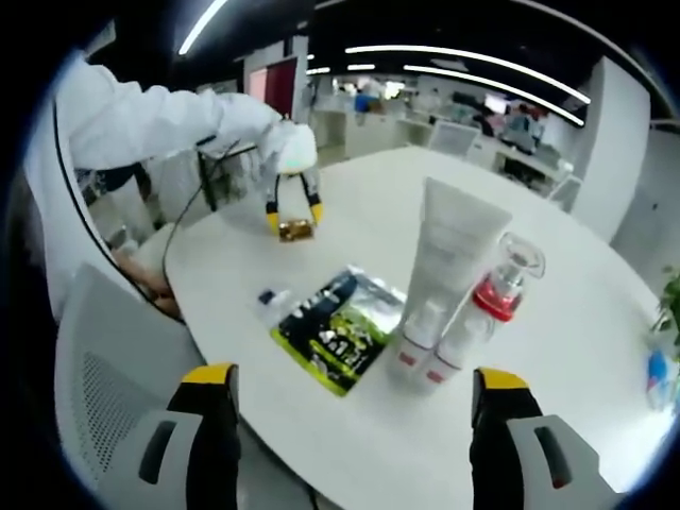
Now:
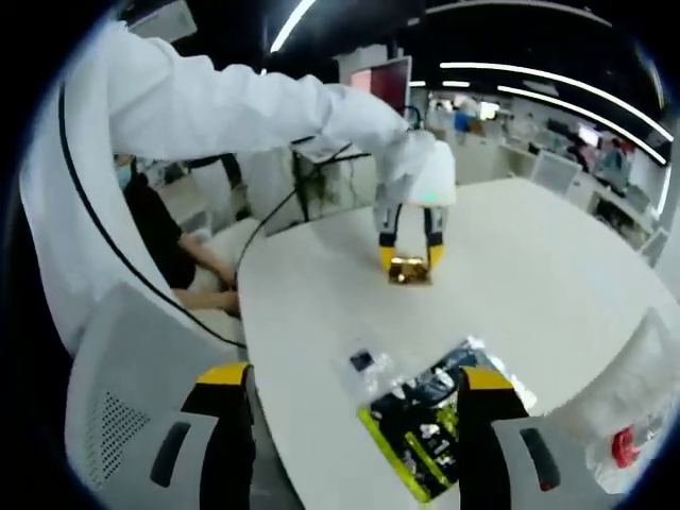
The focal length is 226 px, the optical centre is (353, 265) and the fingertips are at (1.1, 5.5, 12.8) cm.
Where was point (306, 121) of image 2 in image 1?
[206, 125]
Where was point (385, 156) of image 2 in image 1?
[260, 142]
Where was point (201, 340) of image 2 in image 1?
[149, 311]
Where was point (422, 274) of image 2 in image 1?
[308, 232]
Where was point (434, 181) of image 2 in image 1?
[296, 153]
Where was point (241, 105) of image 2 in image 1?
[159, 119]
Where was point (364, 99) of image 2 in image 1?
[247, 102]
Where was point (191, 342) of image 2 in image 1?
[143, 312]
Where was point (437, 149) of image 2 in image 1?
[299, 131]
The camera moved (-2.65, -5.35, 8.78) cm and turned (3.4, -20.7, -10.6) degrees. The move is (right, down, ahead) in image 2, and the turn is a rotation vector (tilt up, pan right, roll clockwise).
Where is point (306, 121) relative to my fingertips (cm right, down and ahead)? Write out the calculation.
Same point in image 1: (206, 125)
Lens distortion: too large to triangulate
Estimated depth ≈ 20.2 cm
Right of the camera ≈ -5.1 cm
Down from the camera ≈ -15.4 cm
Offset = (right, down, depth) − fingertips = (-5.1, -15.4, 20.2) − (1.1, 5.5, 12.8) = (-6.2, -20.9, 7.4) cm
Between the fingers? no
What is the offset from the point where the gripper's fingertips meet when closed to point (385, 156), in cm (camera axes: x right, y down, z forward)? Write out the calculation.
Same point in image 1: (260, 142)
Lens distortion: too large to triangulate
Estimated depth ≈ 19.8 cm
Right of the camera ≈ 3.0 cm
Down from the camera ≈ -10.5 cm
Offset = (right, down, depth) − fingertips = (3.0, -10.5, 19.8) − (1.1, 5.5, 12.8) = (1.9, -16.0, 7.0) cm
Between the fingers? no
